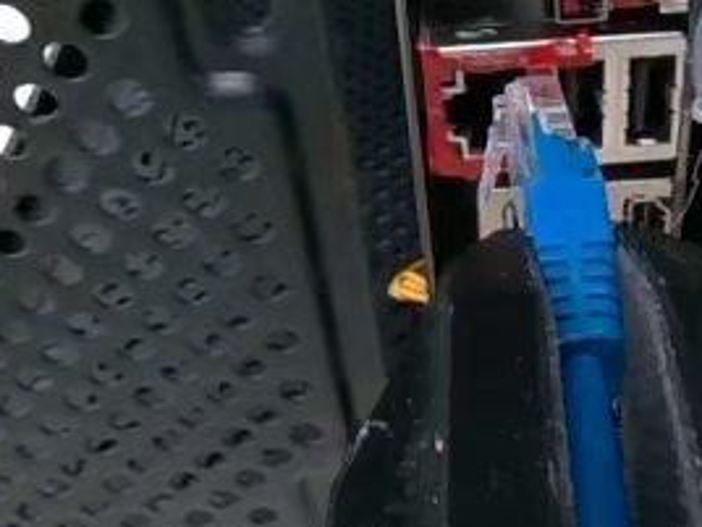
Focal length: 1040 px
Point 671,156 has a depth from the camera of 13 centimeters.
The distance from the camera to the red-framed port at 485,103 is 12 centimeters.
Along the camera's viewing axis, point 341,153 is 12 centimeters out.
